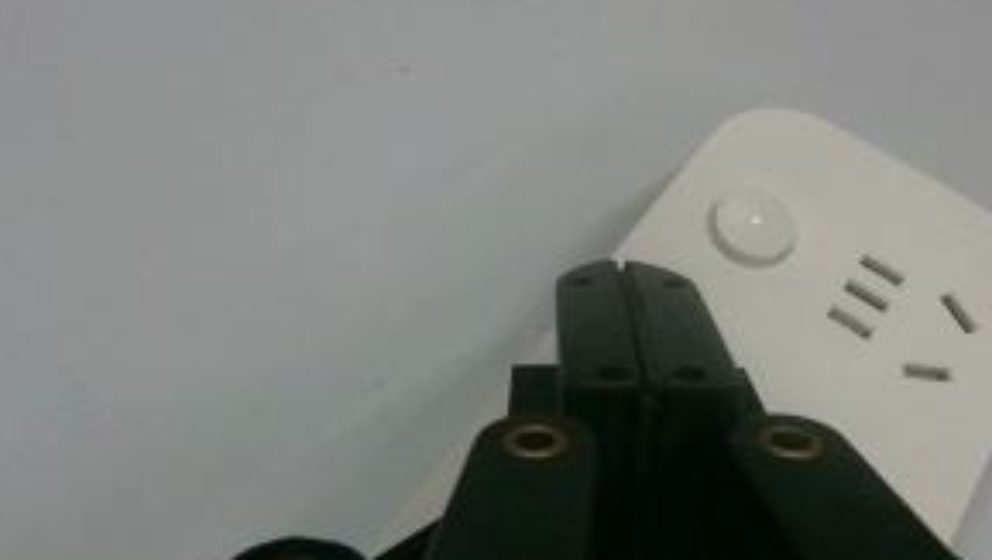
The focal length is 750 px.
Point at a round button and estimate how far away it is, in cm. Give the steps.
Position in the image: (756, 228)
Edges: (712, 228), (794, 228)
Size in the image = 794 - 712 = 82 px
Actual size ~ 1.5 cm
Distance from the camera = focal length * actual size / size in the image = 750 * 1.5 / 82 = 13.7 cm
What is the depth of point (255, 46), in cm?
18.3
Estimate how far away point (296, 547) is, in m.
0.064
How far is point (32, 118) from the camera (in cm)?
16.9
